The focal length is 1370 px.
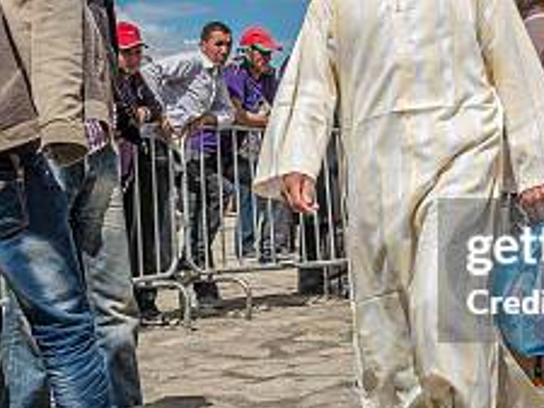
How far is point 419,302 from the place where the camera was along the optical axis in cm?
399

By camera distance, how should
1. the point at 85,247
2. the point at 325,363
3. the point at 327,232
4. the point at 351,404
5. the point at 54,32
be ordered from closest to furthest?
the point at 54,32, the point at 85,247, the point at 351,404, the point at 325,363, the point at 327,232

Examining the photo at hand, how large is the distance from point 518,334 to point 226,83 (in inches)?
217

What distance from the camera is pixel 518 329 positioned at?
5.14m

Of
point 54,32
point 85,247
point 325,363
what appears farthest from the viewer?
point 325,363

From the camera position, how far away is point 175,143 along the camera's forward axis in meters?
9.51

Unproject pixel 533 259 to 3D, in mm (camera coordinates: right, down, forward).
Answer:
(953, 202, 5002)

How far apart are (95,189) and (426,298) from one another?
4.49 ft

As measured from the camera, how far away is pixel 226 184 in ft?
33.9

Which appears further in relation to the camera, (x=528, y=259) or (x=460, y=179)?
(x=528, y=259)

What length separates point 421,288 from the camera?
3.99 metres

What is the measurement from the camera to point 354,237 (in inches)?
162

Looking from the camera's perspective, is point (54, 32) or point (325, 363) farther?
point (325, 363)

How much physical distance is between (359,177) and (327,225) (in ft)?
21.1

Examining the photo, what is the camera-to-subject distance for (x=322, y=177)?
1052cm

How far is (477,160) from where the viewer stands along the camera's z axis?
4.01 m

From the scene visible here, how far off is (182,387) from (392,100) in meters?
2.97

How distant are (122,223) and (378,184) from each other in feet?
3.99

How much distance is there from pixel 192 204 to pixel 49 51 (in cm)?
622

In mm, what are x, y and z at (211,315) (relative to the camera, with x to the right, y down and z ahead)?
(-422, 775, 9695)

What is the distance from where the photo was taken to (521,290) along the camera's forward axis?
4988 mm

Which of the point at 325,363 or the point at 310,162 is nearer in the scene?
the point at 310,162

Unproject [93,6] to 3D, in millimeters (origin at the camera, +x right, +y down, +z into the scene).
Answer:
(-654, -725, 4990)
